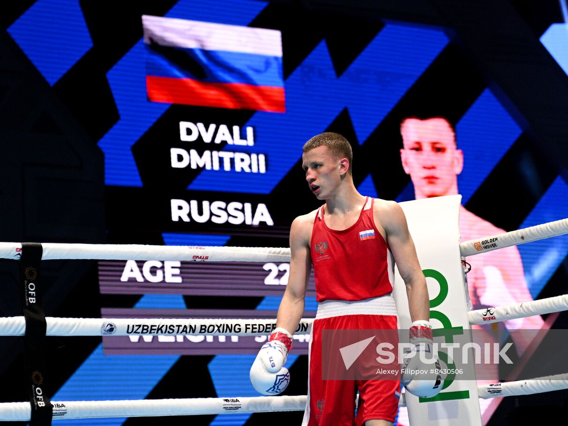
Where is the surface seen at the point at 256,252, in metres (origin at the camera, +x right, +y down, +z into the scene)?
(-0.13, 0.19, 6.88)

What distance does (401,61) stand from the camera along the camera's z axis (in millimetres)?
13162

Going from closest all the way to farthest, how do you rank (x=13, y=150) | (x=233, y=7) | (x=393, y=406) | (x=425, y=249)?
(x=393, y=406)
(x=425, y=249)
(x=13, y=150)
(x=233, y=7)

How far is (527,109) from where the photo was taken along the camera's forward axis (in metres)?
13.7

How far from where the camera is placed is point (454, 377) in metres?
6.93

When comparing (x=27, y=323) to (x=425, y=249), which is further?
(x=425, y=249)

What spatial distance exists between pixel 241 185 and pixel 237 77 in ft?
3.01

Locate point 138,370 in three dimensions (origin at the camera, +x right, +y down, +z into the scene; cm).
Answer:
(-102, 111, 1035)

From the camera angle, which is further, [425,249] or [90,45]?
[90,45]

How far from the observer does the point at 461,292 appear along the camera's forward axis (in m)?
7.08

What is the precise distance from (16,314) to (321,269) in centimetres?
416

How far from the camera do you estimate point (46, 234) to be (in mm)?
10219

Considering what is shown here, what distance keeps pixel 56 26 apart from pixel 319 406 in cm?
578

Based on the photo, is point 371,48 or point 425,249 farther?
point 371,48

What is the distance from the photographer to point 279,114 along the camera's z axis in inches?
471

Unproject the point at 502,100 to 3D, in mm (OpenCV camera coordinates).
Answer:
(2044, -1051, 13700)

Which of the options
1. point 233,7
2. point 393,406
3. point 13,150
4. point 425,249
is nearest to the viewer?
point 393,406

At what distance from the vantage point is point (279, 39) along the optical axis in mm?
12259

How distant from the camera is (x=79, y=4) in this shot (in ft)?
37.0

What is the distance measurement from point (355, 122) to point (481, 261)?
5.59 ft

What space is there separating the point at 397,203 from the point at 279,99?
583 centimetres

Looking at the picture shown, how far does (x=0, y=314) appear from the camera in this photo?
9.81 m

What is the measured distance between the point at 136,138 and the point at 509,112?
421cm
